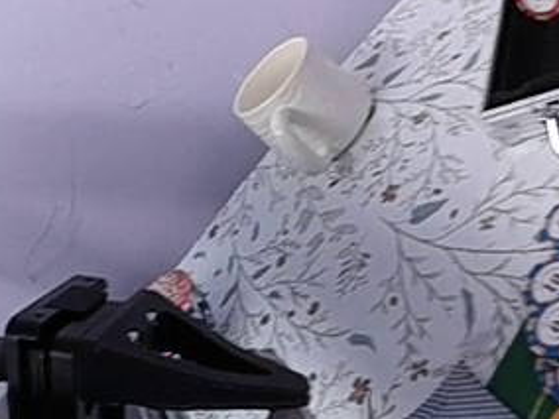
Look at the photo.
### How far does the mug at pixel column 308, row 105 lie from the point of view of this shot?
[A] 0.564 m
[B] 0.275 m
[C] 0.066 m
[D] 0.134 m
A

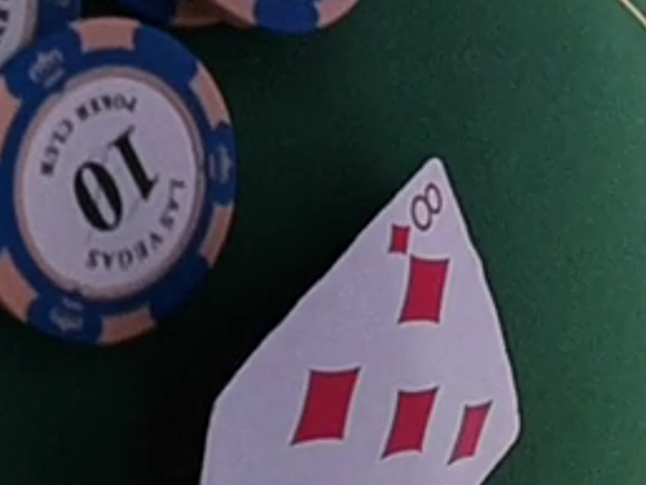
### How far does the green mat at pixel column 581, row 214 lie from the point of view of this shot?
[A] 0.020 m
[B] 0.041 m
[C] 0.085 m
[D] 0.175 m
D

